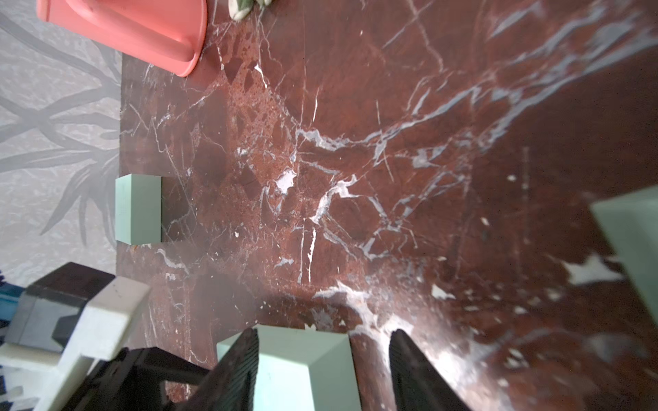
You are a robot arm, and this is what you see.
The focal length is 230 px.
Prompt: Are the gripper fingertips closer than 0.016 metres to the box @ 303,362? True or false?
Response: False.

